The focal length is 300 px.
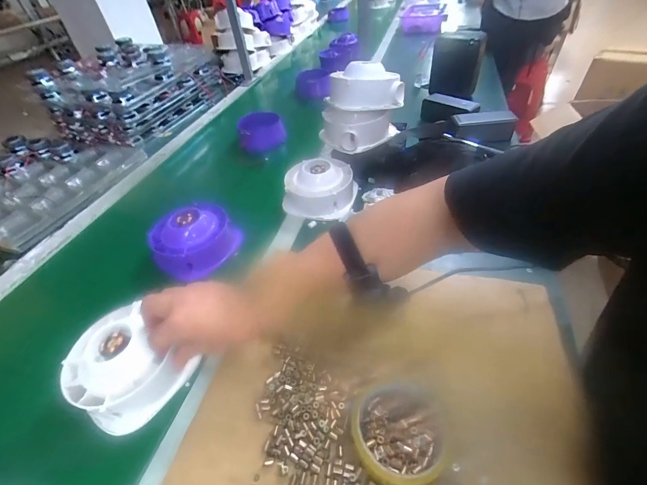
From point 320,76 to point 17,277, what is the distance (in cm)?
91.7

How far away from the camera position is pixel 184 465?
30.4 cm

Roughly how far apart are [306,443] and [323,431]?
20 millimetres

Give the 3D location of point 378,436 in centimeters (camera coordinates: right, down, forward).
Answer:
(5.4, 19.1, 29.9)

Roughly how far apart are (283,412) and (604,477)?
308mm

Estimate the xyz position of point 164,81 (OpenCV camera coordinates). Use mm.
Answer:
(-473, -478, 900)

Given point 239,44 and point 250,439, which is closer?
point 250,439

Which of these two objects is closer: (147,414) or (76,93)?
(147,414)

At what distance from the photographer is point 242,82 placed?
1.12 meters

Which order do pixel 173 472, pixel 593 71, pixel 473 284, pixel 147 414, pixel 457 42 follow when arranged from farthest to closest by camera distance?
pixel 593 71
pixel 457 42
pixel 473 284
pixel 147 414
pixel 173 472

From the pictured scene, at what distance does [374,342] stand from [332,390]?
0.07 metres

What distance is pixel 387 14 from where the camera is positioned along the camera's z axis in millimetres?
1988

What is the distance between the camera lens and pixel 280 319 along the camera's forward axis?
13.87 inches

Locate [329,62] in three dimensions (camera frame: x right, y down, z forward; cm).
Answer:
(2.5, -69.8, 117.3)

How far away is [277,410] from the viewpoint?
13.01 inches

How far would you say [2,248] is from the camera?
0.56 meters

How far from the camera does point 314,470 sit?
29.3 cm

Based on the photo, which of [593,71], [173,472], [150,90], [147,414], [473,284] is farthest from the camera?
[593,71]

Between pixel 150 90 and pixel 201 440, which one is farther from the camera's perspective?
pixel 150 90

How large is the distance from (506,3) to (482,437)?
131.8 centimetres

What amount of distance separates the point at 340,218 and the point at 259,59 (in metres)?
1.06

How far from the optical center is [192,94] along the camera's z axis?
1023 millimetres

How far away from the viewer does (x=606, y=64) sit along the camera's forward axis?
172.8 centimetres
